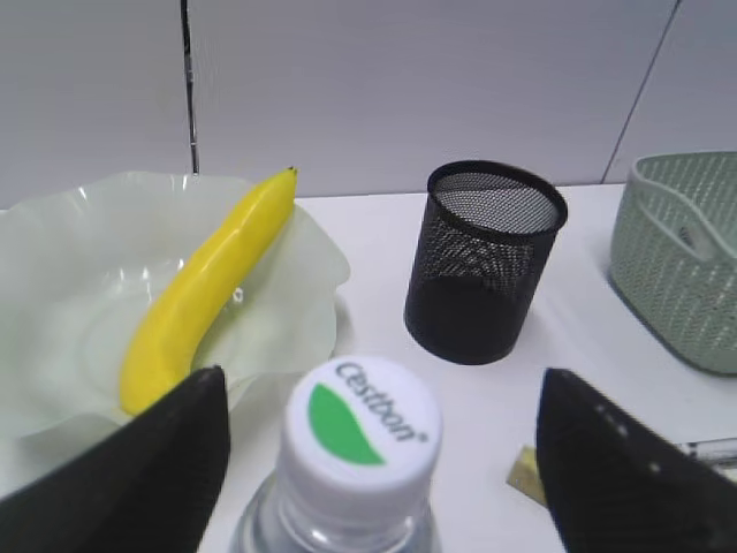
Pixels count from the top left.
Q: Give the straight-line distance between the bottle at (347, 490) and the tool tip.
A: Roughly 0.029 m.
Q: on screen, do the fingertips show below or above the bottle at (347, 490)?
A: Above.
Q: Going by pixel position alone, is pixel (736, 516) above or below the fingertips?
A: Below.
